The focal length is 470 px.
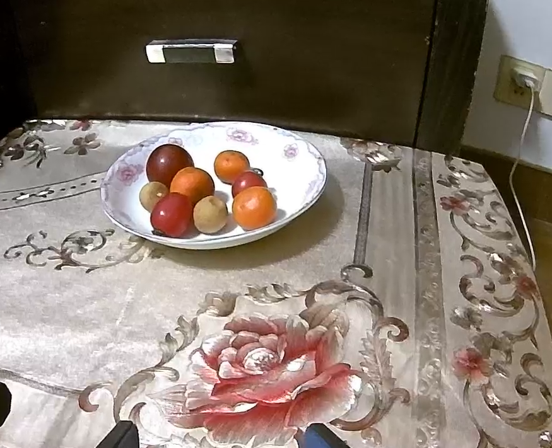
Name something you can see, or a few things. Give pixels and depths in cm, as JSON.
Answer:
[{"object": "wall socket", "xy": [506, 89], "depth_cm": 76.0}, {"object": "metal handle", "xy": [192, 52], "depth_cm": 43.7}, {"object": "pale floral cloth", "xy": [107, 317], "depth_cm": 29.2}]

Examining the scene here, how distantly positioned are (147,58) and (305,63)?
16.5 cm

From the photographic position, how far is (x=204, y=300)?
0.306 m

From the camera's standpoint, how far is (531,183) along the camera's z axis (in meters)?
0.839

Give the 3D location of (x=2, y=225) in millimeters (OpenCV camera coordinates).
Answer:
(-246, -8, 375)

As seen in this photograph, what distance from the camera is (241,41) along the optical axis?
43.9cm

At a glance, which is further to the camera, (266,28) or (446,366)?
(266,28)

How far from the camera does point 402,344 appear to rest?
0.899ft

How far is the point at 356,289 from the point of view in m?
0.314

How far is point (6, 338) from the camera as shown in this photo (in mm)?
273

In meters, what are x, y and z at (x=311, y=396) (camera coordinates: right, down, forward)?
(0.021, 0.094, 0.245)

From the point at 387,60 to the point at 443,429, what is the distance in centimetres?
32.9

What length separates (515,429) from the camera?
224 mm

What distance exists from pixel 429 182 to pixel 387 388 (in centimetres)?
23.8

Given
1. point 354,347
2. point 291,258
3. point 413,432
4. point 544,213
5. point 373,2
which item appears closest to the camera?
point 413,432

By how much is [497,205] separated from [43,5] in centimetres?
51.0

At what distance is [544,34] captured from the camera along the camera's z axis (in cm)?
68.4
